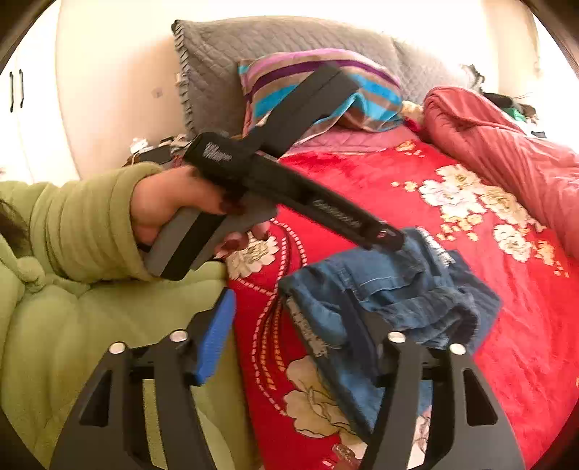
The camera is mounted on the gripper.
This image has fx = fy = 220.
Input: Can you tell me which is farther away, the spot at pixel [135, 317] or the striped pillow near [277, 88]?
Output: striped pillow near [277, 88]
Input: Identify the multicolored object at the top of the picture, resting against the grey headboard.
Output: It is a pillow with colorful stripes.
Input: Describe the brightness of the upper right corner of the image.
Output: Very bright, washed out
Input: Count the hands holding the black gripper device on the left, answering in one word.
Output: One
